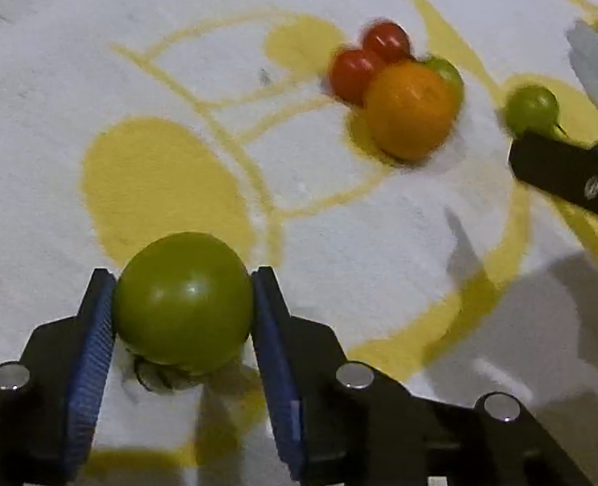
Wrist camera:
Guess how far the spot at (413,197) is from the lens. Approximately 19.6 cm.
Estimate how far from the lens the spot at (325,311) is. Approximately 15.8 cm.
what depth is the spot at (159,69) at Approximately 19.4 cm.
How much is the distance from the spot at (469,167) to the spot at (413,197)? Approximately 4.2 cm.
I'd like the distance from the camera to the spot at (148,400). Approximately 12.5 cm.
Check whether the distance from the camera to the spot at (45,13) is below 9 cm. No.
